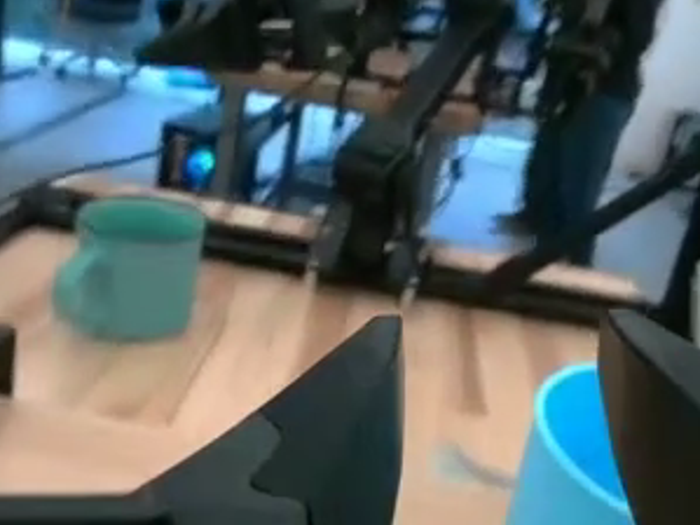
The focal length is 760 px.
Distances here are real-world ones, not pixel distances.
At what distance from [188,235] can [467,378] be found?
28.3 centimetres

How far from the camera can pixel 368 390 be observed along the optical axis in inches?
3.16

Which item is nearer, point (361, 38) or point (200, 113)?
point (361, 38)

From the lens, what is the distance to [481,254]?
0.97 m

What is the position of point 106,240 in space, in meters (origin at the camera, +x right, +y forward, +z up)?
(-0.191, 0.626, 0.019)

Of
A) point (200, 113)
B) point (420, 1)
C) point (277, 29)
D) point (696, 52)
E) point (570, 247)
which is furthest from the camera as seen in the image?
point (696, 52)

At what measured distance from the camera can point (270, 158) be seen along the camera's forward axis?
3.21 m

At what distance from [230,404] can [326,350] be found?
129 millimetres

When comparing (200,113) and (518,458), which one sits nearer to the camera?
(518,458)

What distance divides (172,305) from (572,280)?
20.05 inches

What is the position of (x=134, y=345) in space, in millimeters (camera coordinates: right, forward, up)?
(-179, 667, -69)

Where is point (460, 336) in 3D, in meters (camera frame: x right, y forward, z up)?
(0.115, 0.783, -0.076)

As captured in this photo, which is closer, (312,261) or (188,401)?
(188,401)

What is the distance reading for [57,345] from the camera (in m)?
0.65

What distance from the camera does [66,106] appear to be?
4.48 metres

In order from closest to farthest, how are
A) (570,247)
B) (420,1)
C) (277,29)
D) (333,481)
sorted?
(333,481) < (277,29) < (420,1) < (570,247)

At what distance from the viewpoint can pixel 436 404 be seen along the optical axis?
2.151 ft

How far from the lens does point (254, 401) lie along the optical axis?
619 millimetres

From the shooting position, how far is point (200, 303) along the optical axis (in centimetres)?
75.9

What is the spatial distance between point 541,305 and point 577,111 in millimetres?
1479

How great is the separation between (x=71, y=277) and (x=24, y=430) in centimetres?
32.5

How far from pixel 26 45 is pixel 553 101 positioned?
12.737ft

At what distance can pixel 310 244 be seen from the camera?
2.937 ft
